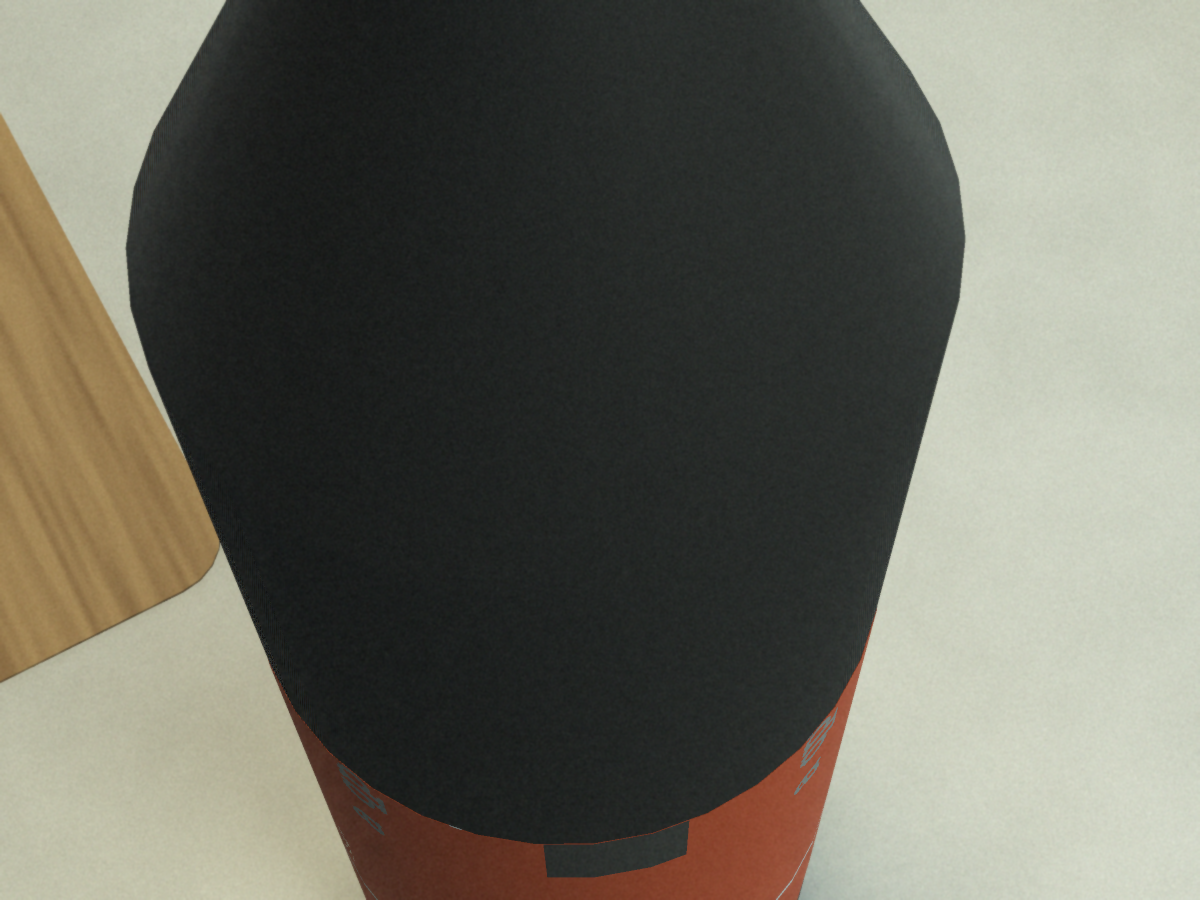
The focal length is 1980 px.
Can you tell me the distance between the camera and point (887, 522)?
22.2 cm

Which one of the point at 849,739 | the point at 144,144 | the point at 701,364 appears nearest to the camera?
the point at 701,364

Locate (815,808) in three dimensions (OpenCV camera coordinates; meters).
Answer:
(0.034, 0.056, 0.310)

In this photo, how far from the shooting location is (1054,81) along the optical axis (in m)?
0.510

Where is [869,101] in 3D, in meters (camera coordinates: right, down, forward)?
(0.025, -0.033, 0.186)

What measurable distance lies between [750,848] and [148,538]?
8.26 inches

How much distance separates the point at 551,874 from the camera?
0.266 meters

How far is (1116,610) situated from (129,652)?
0.219 metres

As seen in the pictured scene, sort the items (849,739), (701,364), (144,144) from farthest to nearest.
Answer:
(144,144) → (849,739) → (701,364)

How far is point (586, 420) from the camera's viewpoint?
0.580 ft

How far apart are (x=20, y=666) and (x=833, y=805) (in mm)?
180

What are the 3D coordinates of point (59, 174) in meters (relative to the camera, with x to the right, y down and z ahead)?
(-0.137, -0.070, 0.500)

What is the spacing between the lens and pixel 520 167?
16.3 cm

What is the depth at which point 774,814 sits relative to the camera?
0.279 m

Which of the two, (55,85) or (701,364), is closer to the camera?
(701,364)

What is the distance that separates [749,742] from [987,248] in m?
0.270

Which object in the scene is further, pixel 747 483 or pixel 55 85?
pixel 55 85

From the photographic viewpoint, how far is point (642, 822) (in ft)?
0.823

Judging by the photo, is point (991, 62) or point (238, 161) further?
point (991, 62)

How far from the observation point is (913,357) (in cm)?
19.5

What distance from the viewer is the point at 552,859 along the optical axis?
0.261m

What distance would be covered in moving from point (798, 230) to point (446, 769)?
0.090 metres

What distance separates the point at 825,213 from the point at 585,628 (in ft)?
0.155
